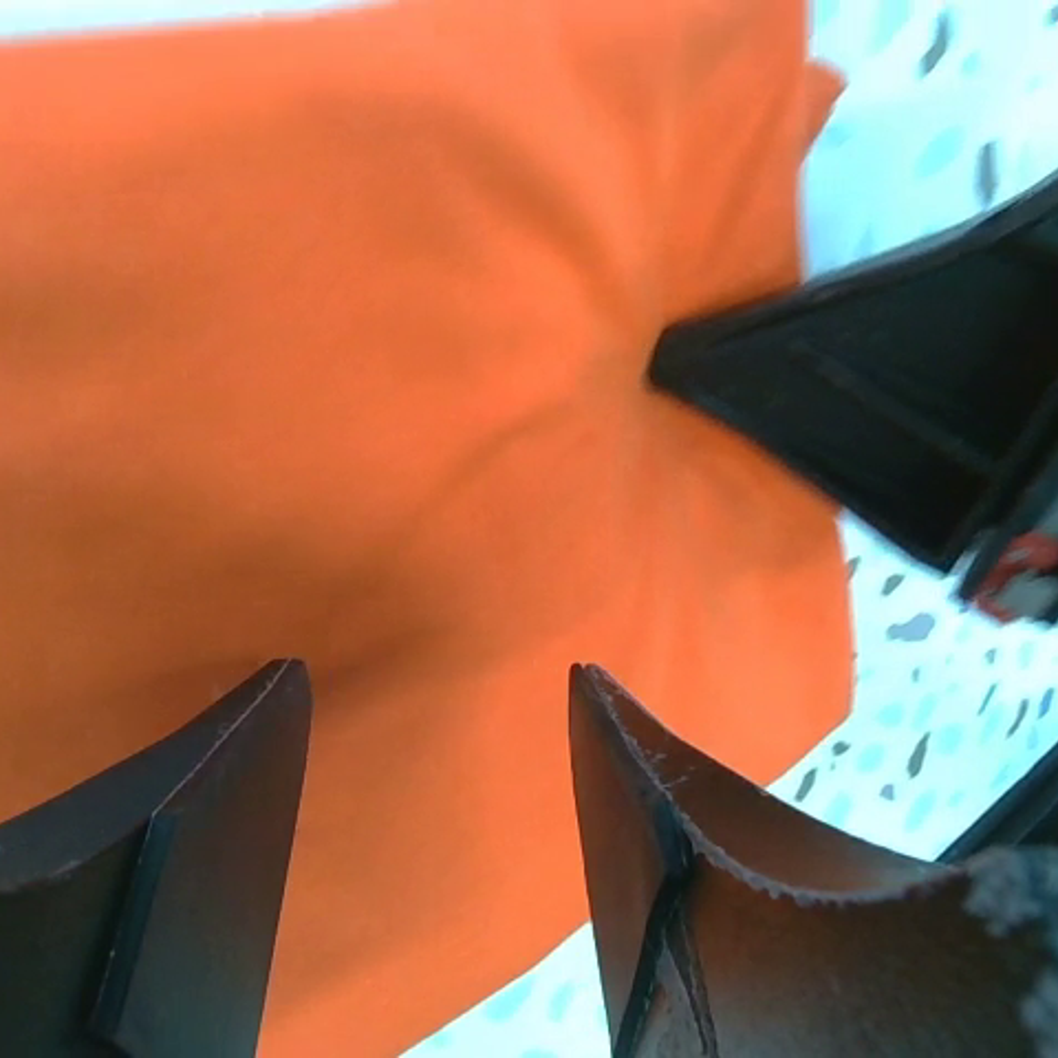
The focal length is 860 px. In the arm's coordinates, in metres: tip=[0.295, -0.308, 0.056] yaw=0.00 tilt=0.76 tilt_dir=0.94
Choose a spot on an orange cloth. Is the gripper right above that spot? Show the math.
Orange cloth: pixel (197, 353)
Going straight down, the gripper lands at: (379, 633)
Gap right in the picture: about -0.032 m
Gap up in the picture: about 0.054 m
Picture right, in the arm's axes = (cos(yaw), sin(yaw)) = (cos(0.00), sin(0.00)) = (1.000, 0.000)
Picture up, in the arm's axes = (-sin(yaw), cos(yaw)) = (0.000, 1.000)
Move = gap right * picture right + gap up * picture up = -0.032 * (1.000, 0.000) + 0.054 * (0.000, 1.000) = (-0.032, 0.054) m
New position = tip + move = (0.295, -0.308) + (-0.032, 0.054) = (0.263, -0.254) m
Distance to move = sqrt((-0.032)^2 + 0.054^2) = 0.063 m
Lined up (within 0.02 m)? 0.063 >= 0.02, so no
